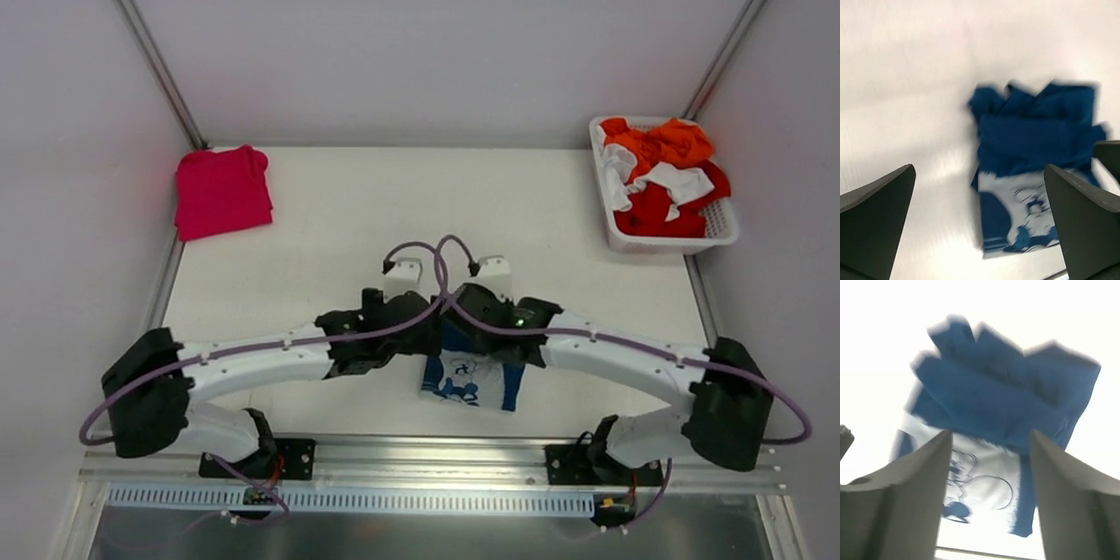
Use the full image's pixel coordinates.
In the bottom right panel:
- tcp to the shirt at (1002, 395) along the approach axis, how far
Measure in centimeters.
- 8.4 cm in the pointing direction.
- How much lateral travel brings the tool tip in line with the shirt at (1002, 395) in centimeters?
- 0.9 cm right, approximately.
